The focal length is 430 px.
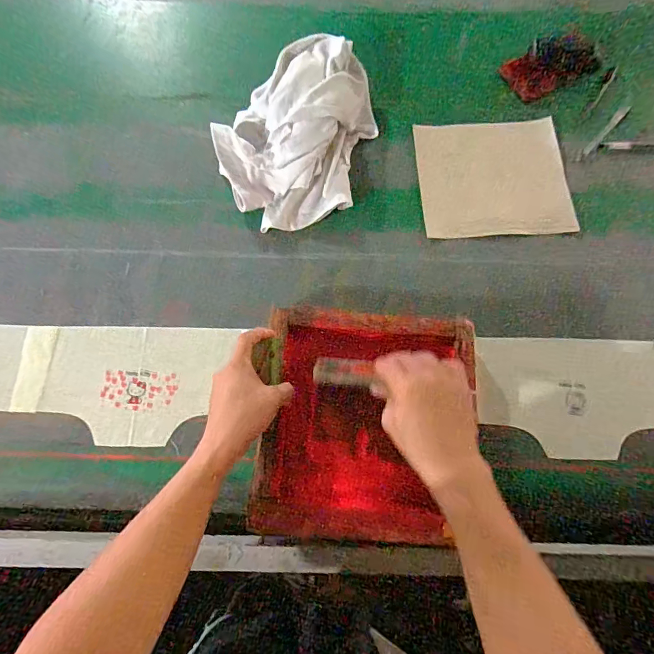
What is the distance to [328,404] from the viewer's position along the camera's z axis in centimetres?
52.2

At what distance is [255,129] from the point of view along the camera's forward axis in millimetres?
618

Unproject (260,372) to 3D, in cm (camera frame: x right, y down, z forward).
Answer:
(-7.4, 5.1, 47.8)

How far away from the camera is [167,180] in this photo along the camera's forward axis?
2.089 ft

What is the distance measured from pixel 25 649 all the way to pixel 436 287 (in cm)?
55.1

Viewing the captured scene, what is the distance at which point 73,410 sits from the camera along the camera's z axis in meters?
0.54

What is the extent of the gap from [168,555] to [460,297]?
1.509 ft

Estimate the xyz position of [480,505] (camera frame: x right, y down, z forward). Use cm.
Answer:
(13.7, 16.0, 38.1)

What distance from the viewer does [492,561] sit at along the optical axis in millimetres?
369

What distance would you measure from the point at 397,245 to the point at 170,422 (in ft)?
1.27

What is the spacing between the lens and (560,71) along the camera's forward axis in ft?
2.27

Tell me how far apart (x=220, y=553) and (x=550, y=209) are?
63.5 cm

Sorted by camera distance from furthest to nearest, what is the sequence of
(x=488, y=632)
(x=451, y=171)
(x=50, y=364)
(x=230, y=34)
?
1. (x=230, y=34)
2. (x=451, y=171)
3. (x=50, y=364)
4. (x=488, y=632)

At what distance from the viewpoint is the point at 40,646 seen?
31.3cm

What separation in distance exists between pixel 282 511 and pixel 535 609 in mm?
266

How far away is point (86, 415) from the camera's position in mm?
533

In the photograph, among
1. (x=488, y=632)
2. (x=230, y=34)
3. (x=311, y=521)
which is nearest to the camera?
(x=488, y=632)

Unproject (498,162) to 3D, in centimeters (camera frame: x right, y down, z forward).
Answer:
(25.9, -24.9, 64.4)

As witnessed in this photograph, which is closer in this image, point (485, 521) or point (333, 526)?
point (485, 521)

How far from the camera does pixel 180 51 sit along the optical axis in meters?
0.70

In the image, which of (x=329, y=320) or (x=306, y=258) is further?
(x=306, y=258)

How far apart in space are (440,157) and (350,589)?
59.9 centimetres

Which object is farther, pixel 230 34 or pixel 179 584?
pixel 230 34
